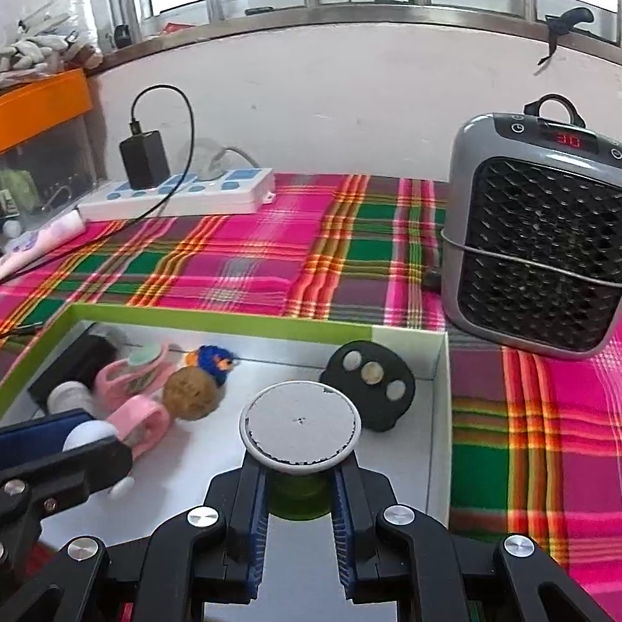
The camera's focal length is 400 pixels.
Query: The spot occupied by the white-topped disc at pixel [298, 427] is where the white power strip at pixel [241, 190] needs to end up; what move in the camera's left/right, up/down and forward/back directions gets it there? Report lengths in cm. Use signs: + is left and down and forward.
Result: (-5.5, 17.5, -27.0)
Query: Answer farther or closer: relative to the camera, which way must the white power strip at pixel [241, 190] move to reach the grey fan heater at pixel [551, 205]?
Result: closer
Query: Is the white-topped disc at pixel [298, 427] too wide for gripper fingers that max out at 4.9 centimetres?
Result: Nope.
Query: Which horizontal direction in the frame leads the white power strip at pixel [241, 190] to the grey fan heater at pixel [551, 205]?
Result: right
Query: To reach the white-topped disc at pixel [298, 427], which vertical direction in the picture must the grey fan heater at pixel [551, 205] travel?
Result: down
